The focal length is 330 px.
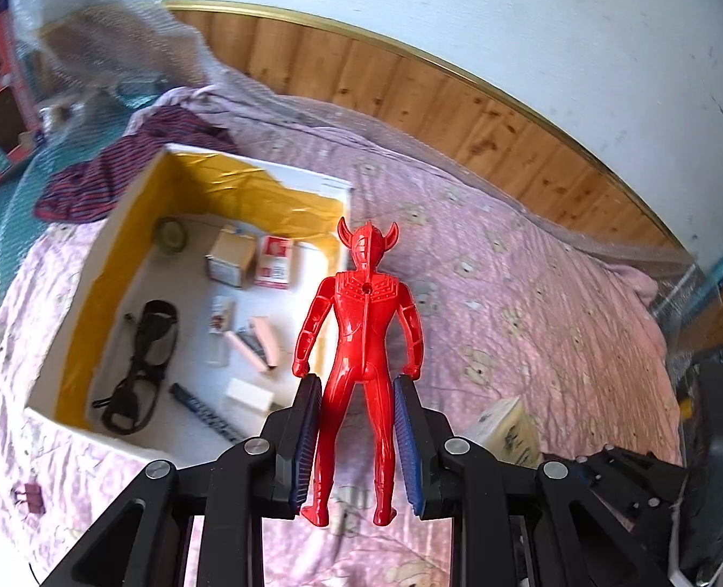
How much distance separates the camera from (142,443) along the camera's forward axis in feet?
0.79

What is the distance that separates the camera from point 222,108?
1.803 feet

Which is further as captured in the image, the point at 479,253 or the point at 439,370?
the point at 479,253

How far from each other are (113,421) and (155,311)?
0.13 m

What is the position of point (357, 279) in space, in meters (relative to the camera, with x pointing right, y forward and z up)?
(-0.002, 0.117, 0.005)

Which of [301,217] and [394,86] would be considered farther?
[394,86]

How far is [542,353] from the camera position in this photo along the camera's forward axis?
0.48 metres

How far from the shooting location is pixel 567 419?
1.403 feet

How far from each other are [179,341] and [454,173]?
60.3 centimetres

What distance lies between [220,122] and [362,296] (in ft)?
1.94

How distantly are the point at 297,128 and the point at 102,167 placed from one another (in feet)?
1.24

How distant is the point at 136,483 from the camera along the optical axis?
0.183ft

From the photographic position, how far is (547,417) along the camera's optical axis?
16.36 inches

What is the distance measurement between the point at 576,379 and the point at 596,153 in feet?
1.58

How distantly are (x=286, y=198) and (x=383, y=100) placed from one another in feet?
1.13

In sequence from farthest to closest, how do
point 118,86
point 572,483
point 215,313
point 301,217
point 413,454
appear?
point 118,86, point 301,217, point 215,313, point 413,454, point 572,483

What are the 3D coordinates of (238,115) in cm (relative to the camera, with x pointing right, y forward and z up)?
(-24.1, 55.5, 35.4)

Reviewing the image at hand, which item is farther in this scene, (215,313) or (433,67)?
(433,67)

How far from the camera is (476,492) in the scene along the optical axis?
0.199ft

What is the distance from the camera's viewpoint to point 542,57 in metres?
0.42

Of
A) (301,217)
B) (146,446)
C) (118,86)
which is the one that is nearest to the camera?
(146,446)

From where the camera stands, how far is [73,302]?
188mm

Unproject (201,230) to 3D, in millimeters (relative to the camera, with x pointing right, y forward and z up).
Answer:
(-206, 385, 82)
